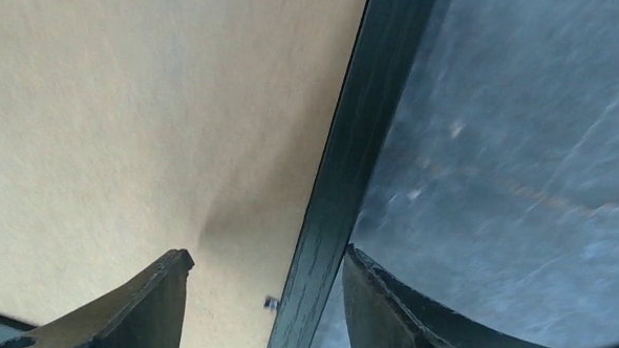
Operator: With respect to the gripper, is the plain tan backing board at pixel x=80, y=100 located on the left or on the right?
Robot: left
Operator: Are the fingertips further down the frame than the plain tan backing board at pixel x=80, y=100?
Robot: yes
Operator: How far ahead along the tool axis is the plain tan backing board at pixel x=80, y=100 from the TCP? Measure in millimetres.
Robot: 44
